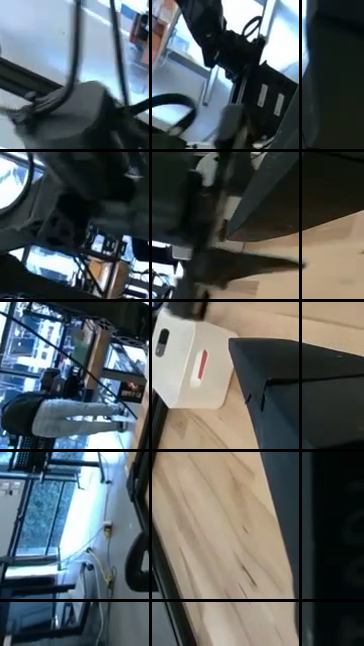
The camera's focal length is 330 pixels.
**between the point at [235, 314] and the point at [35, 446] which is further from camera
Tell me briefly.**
Looks like the point at [35, 446].

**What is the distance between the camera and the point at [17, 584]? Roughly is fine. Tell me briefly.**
Looks like 12 ft.

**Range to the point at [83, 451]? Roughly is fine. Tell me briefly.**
Around 15 ft.

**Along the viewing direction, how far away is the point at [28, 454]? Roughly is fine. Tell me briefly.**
Roughly 12 ft from the viewpoint.

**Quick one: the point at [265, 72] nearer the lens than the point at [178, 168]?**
No.

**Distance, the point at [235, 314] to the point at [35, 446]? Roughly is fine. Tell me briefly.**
Straight line: 13 ft.

